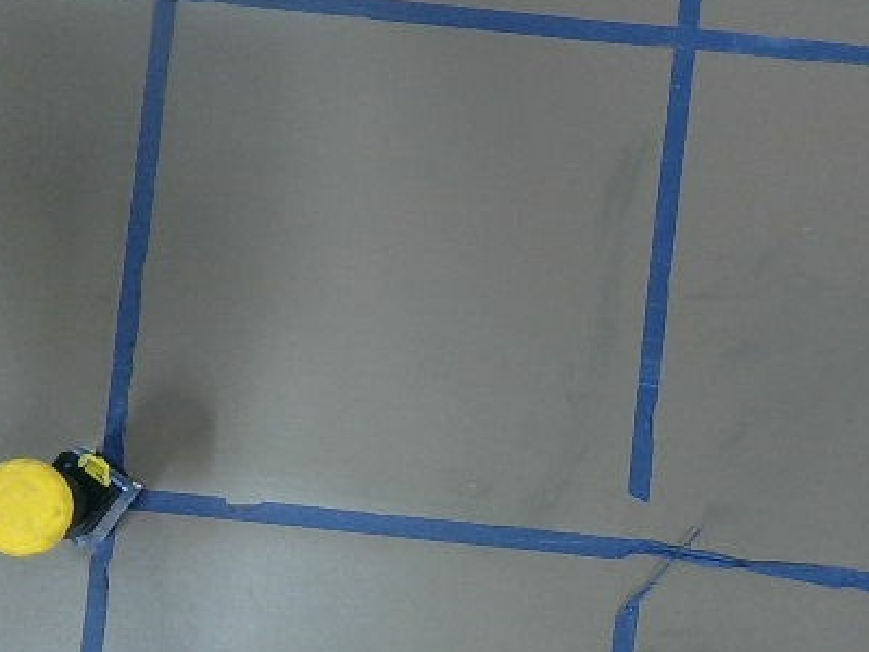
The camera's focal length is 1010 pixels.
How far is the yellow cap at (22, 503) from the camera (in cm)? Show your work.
Physical span ≈ 3.8 cm
Edge pixels: (22, 459), (22, 555)
Span in pixels = 555 - 459 = 96 px
Distance = focal length × physical span / span in pixels = 1010 × 3.8 / 96 = 40.0 cm
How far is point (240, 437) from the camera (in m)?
0.465
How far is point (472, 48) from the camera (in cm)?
46.5
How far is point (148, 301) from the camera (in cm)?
46.5
